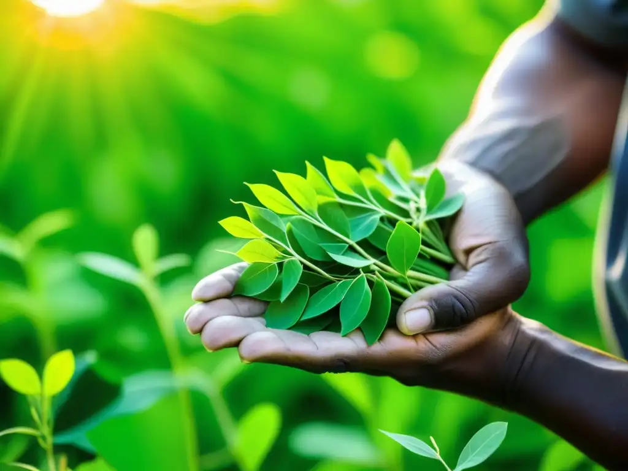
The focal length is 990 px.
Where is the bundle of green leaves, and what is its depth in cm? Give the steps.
Position in the image: (344, 243)
Endpoints: (235, 289), (463, 200)
Size in the image = sqrt((463 - 235)^2 + (289 - 200)^2) = 245 px
True size: about 13.7 cm
Distance = focal length * true size / size in the image = 990 * 13.7 / 245 = 55.4 cm
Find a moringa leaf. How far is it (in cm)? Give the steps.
Position in the image: (376, 313)
Endpoints: (370, 344), (383, 281)
Size in the image = sqrt((383 - 370)^2 + (344 - 281)^2) = 64 px
True size: about 3.4 cm
Distance = focal length * true size / size in the image = 990 * 3.4 / 64 = 52.6 cm
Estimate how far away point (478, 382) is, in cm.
58.9
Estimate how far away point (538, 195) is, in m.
0.719
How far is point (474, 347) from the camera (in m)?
0.577
